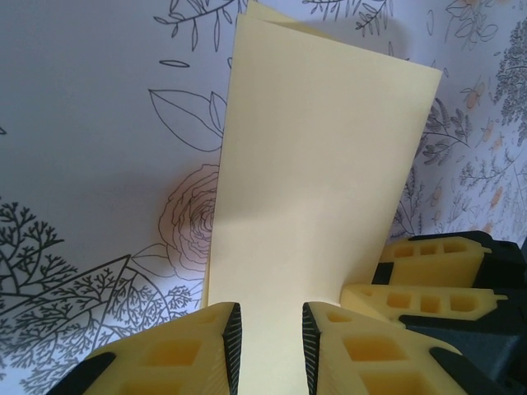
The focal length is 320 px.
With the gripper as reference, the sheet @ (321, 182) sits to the right.
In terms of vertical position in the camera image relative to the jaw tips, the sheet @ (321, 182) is further up.
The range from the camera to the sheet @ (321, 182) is 130 millimetres.
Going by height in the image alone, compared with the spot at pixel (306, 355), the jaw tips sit higher.
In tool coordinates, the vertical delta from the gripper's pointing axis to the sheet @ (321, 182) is 21 millimetres up.
